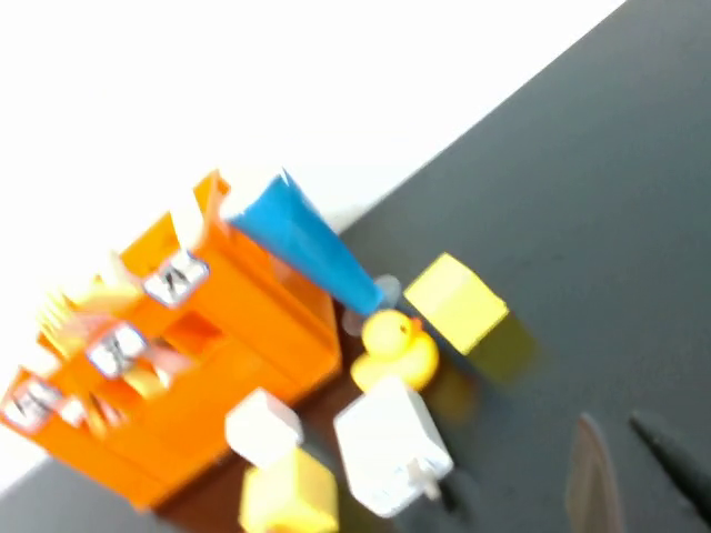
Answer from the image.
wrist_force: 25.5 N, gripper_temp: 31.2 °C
Could you check which is nearer to the camera, the spot at pixel 252,44 or the yellow rubber duck at 396,349? Reply in plain English.
Between the spot at pixel 252,44 and the yellow rubber duck at 396,349, the one closer to the camera is the yellow rubber duck at 396,349.
Determine the distance from the spot at pixel 28,132 to the spot at pixel 224,24. Report lengths in cm. Reply in plain English.
Taking depth into account, the spot at pixel 28,132 and the spot at pixel 224,24 are 19.4 cm apart.
How far into the scene is the spot at pixel 21,153, counting from the camera in cm? Reply in plain English.
Looking through the camera, the spot at pixel 21,153 is about 58.5 cm away.
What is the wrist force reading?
25.5 N
Any idea how far the spot at pixel 252,44 is from the yellow rubber duck at 396,349 in cm? Reply in plain English.
Going straight from the spot at pixel 252,44 to the yellow rubber duck at 396,349 covers 30.1 cm.
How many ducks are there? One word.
One
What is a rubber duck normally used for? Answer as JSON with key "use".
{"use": "bath toy"}
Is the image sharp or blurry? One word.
Blurry
